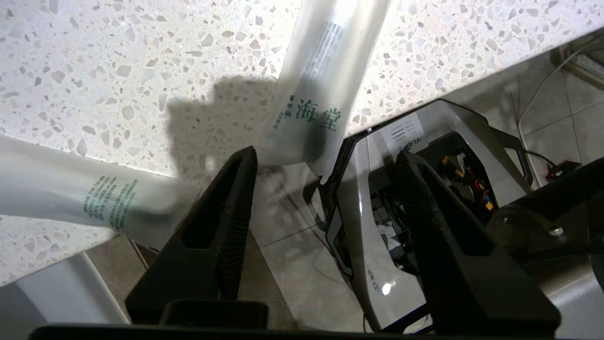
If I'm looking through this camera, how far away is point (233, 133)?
14.1 cm
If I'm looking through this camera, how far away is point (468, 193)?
86.7 cm
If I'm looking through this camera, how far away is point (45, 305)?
38.3 cm
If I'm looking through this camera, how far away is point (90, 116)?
13.5 cm
